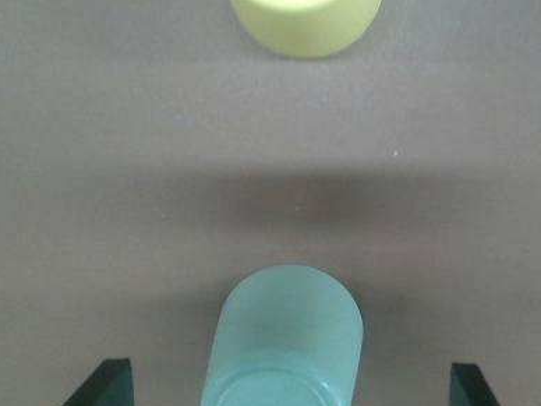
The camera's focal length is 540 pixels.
Camera-to-pale green cup at x=283, y=389 range?
20.5 centimeters

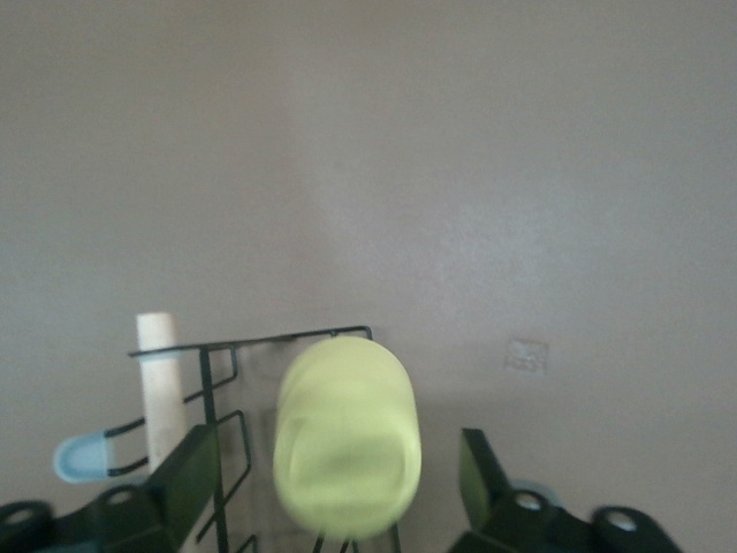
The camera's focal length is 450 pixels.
Camera-to-spot at x=656, y=59 range?
33.1 centimeters

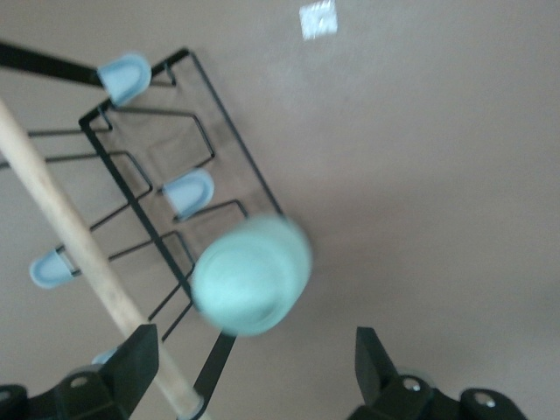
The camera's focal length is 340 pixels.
Camera-to-spot at x=323, y=205 range?
32.7 centimeters

